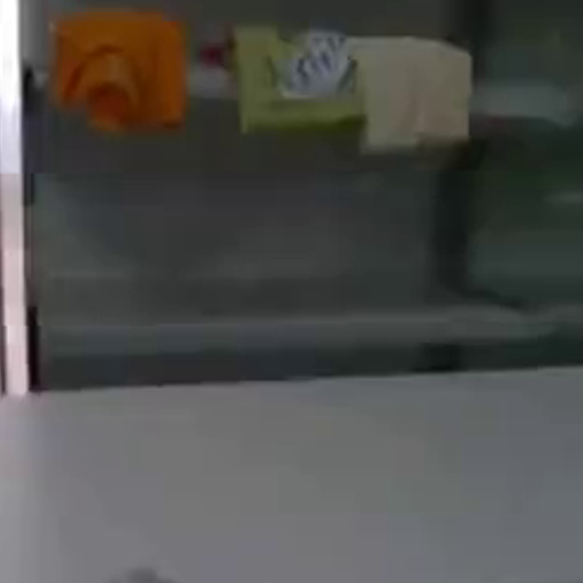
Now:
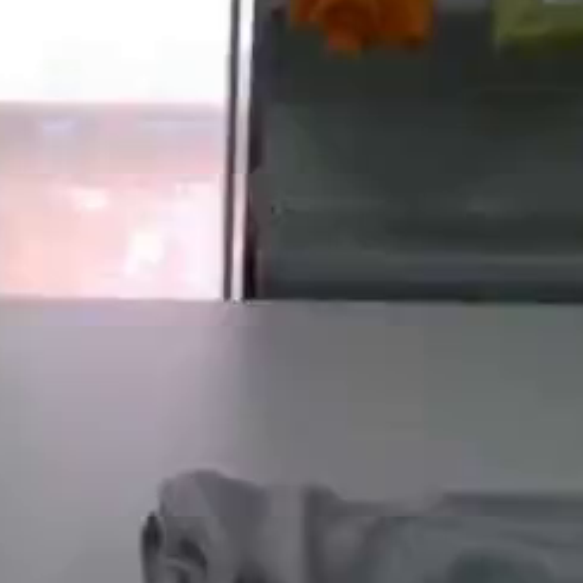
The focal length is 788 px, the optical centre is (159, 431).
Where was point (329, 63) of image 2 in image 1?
[85, 137]
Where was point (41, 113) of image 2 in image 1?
out of view
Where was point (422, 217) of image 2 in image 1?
[184, 284]
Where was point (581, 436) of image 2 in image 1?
[413, 527]
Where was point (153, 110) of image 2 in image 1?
out of view
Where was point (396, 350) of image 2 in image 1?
[218, 443]
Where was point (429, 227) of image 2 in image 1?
[193, 294]
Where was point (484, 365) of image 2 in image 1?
[302, 453]
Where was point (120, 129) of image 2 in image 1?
out of view
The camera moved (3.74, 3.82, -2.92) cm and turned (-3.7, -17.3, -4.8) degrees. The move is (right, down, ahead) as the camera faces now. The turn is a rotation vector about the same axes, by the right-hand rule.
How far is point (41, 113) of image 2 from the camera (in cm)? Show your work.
Same point in image 1: out of view, so can't triangulate
Estimated depth: about 166.2 cm
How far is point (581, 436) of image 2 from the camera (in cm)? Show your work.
Same point in image 1: (413, 527)
Lens distortion: small
Without the rotation = (413, 527) rotated by (3.7, 17.3, 4.8) degrees = (702, 522)
Disparity in x = 702 - 581 = 121 px
Pixels from centre = 702 - 159 = 543 px
Depth = (focal length * move right - pixels from centre * move ahead) / disparity = (788 * 3.74 - 543 * (-2.92)) / 121 = (2947.12 - (-1585.56)) / 121 = 4532.68 / 121 = 37.5 cm
